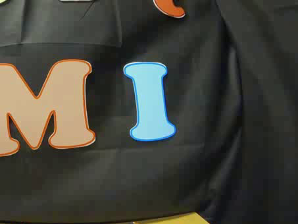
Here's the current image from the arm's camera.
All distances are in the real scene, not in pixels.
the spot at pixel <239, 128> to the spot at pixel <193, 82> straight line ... 33 centimetres
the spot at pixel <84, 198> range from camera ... 59 centimetres
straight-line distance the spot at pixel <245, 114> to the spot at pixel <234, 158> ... 22 centimetres
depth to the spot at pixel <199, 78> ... 84 centimetres
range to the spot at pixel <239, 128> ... 91 centimetres
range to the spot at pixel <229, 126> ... 86 centimetres
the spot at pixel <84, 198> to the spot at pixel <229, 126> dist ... 65 centimetres
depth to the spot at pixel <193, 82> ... 83 centimetres
